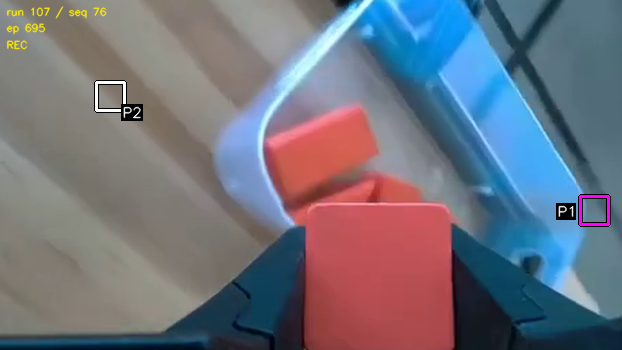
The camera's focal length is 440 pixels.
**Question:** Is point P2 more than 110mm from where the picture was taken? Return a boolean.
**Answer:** True

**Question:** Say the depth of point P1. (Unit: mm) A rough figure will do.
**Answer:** 2153mm.

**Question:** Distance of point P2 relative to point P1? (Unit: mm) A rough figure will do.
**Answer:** 2478mm.

